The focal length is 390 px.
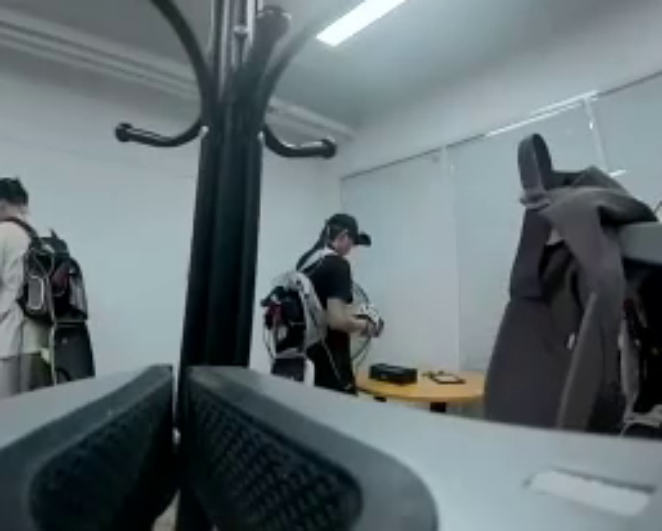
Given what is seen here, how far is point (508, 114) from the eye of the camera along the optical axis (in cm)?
289.2

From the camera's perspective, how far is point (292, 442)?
0.262 feet

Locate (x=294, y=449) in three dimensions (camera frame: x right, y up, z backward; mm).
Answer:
(-5, -37, -79)

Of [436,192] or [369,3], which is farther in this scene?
[436,192]

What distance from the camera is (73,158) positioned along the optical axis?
2295 mm

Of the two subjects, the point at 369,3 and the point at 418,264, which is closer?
the point at 369,3

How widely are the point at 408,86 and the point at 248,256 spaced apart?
12.097 ft

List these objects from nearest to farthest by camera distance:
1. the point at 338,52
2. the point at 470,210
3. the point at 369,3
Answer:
the point at 369,3 < the point at 470,210 < the point at 338,52

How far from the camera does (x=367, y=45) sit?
3472 mm

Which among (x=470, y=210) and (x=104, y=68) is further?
(x=470, y=210)

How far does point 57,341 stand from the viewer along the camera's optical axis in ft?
4.497

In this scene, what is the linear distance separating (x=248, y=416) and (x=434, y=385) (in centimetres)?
251.4

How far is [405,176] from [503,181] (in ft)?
2.785

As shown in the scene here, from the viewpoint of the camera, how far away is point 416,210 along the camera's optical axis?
3.352 meters

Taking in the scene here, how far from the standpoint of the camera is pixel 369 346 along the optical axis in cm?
345.1

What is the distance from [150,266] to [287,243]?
51.44 inches

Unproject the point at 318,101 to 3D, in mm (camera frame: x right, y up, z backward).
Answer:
(-58, 1548, -3593)

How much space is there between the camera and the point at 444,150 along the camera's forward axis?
3229 mm

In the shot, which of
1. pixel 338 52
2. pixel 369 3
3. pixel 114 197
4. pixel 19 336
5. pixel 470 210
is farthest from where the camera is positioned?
pixel 338 52

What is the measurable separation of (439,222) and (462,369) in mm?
1089

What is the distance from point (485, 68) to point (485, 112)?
396 mm

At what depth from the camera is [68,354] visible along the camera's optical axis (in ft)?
4.557

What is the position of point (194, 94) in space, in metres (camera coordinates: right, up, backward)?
(-1.011, 1.340, -2.713)
